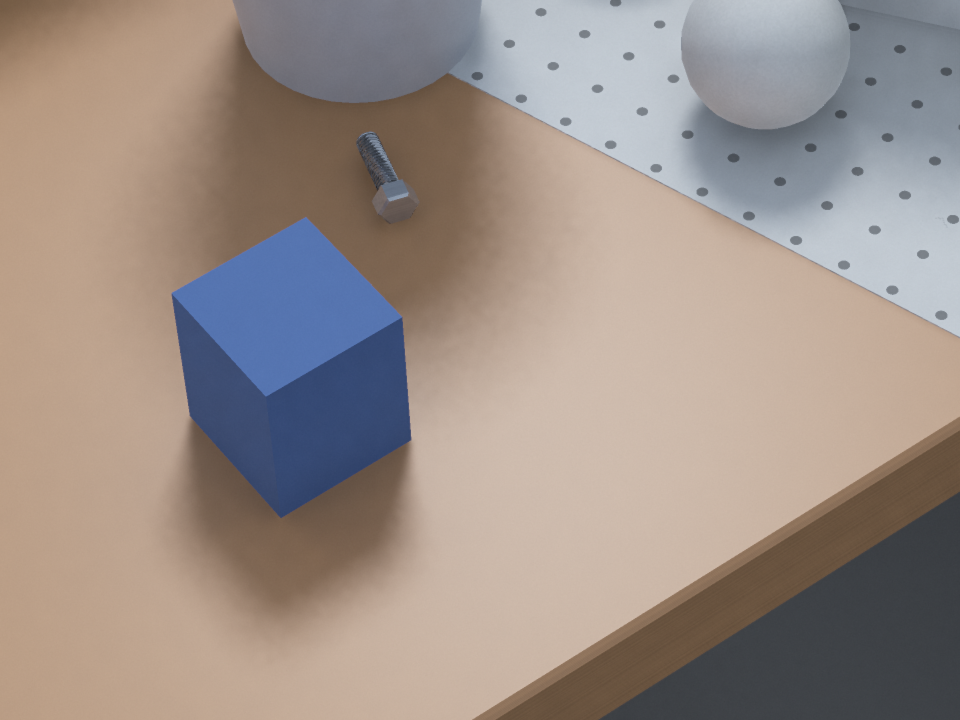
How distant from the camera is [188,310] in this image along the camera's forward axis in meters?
0.80

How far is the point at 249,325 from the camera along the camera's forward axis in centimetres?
79.9

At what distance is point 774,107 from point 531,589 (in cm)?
14.2

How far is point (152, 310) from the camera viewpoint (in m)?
0.86

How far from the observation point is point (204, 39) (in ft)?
3.01

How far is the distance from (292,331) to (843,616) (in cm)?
118.6

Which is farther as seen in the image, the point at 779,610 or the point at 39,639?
the point at 779,610

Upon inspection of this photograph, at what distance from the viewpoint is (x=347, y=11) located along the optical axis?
0.87 m

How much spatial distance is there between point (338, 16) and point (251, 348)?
0.368 feet

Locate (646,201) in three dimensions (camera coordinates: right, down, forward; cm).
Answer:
(4.1, -3.9, 87.8)

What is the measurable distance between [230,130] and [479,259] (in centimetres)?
7.6

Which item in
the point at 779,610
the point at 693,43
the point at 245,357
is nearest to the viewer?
the point at 245,357

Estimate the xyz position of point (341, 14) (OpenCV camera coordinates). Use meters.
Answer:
(-0.034, -0.084, 0.871)

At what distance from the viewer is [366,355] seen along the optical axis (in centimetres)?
80.0

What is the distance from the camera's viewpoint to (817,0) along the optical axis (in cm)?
86.7

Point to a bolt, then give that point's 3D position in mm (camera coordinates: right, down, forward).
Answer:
(389,189), at (-22, -41, 871)

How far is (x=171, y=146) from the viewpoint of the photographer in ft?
2.94

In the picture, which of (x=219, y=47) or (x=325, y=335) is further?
(x=219, y=47)
